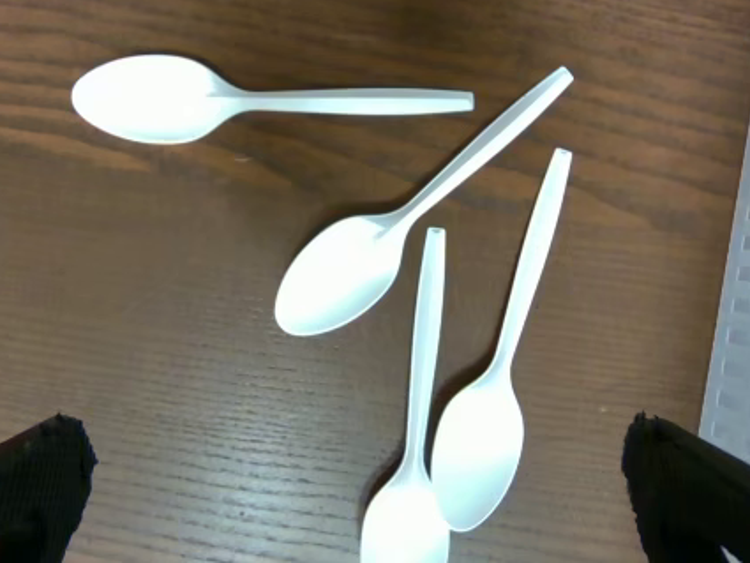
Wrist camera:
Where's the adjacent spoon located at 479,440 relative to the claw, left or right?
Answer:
right
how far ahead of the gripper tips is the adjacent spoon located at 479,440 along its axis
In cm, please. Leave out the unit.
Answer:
11.4
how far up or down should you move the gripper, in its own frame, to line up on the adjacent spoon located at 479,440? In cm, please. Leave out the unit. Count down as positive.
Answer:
11.1
